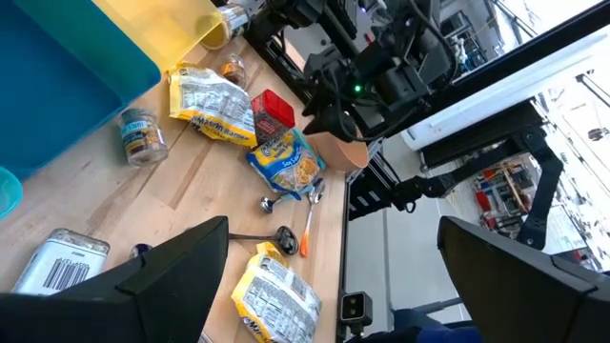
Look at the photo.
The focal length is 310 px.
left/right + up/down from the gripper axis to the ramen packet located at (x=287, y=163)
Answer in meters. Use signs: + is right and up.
(-0.045, -0.102)
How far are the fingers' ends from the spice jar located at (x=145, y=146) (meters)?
0.285
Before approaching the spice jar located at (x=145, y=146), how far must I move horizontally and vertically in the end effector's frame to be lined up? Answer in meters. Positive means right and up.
(-0.182, -0.027)
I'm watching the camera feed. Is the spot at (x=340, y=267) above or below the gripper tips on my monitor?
below
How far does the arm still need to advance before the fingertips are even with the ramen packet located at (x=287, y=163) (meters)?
0.391
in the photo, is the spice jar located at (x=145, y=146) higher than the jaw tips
yes
